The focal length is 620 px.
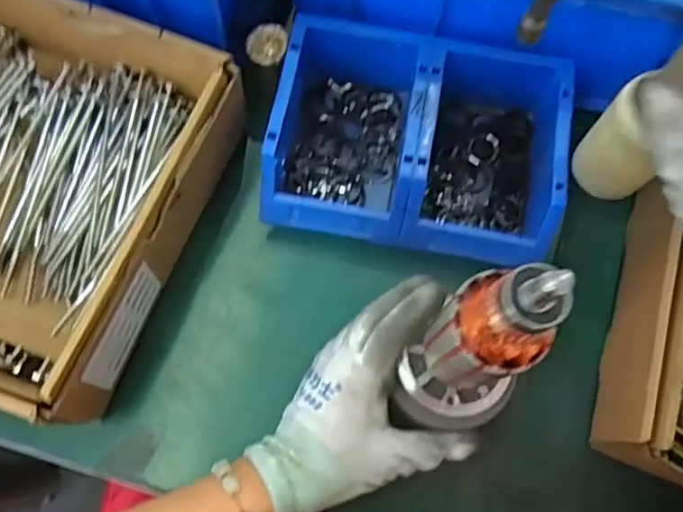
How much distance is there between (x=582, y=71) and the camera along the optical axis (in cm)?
45.7

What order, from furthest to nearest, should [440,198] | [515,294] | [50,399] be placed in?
[440,198] > [50,399] > [515,294]

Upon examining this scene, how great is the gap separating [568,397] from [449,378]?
0.129 m

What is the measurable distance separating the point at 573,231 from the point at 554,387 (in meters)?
0.122

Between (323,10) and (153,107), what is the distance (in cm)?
14.7

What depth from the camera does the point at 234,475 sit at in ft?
1.216

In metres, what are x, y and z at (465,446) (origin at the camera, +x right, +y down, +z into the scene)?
(0.077, 0.119, 0.388)

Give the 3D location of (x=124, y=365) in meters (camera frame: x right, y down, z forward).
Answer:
(-0.155, 0.078, 0.448)

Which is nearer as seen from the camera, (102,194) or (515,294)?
(515,294)

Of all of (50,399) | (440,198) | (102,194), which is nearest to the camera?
(50,399)

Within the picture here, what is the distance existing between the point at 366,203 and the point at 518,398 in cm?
18.9

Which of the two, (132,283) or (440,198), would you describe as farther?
(440,198)

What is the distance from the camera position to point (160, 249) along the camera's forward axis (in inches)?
16.92

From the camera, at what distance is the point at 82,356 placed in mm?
373

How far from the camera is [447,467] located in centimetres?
44.8

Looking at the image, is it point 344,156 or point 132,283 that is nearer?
point 132,283

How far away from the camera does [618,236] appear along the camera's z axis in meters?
0.482

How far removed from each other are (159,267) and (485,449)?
26.9cm

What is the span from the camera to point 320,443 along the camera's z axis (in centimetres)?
36.8

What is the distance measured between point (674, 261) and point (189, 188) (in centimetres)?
32.1

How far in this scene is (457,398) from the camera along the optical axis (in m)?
0.383

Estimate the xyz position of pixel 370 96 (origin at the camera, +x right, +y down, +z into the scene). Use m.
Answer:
(0.024, -0.135, 0.518)

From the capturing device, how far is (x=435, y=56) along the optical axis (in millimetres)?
454
